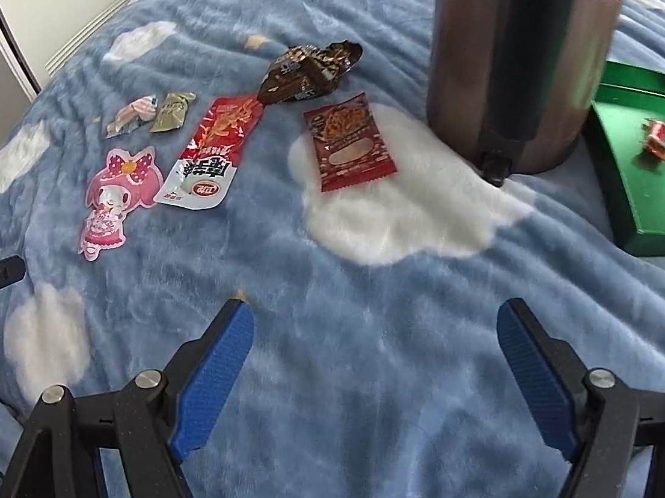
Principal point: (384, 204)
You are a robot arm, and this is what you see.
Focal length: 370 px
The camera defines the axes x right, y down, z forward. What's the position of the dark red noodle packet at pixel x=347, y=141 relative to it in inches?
(-0.8, -1.9, 11.2)

